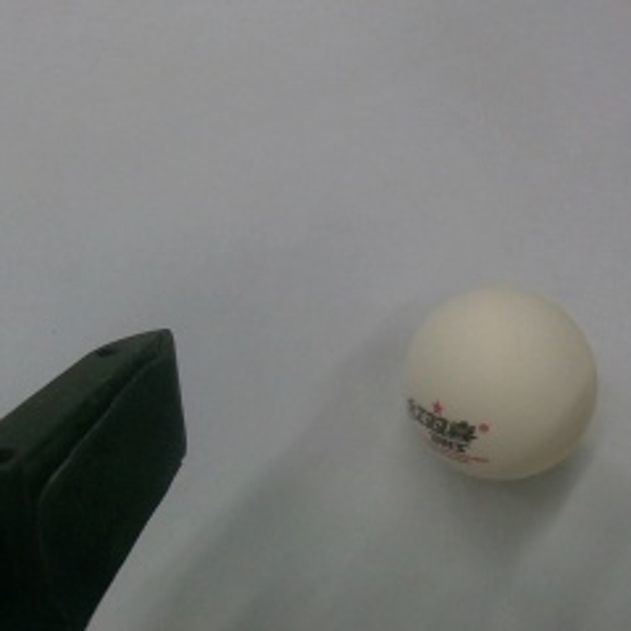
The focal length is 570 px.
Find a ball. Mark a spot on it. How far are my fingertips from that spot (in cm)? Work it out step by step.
Where the fingertips would meet: at (435, 353), depth ≈ 11.4 cm
Ball: at (503, 385), depth ≈ 10.4 cm
Forward = object depth - fingertip depth = 10.4 - 11.4 = -1.0 cm
Right of the fingertips ≈ 1.2 cm
Down from the fingertips ≈ 0.5 cm
Distance = √(forward² + right² + down²) = √((-1.0)² + 1.2² + 0.5²) = 1.6 cm
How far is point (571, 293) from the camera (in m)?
0.167
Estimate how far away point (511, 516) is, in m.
0.125
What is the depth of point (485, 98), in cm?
22.8
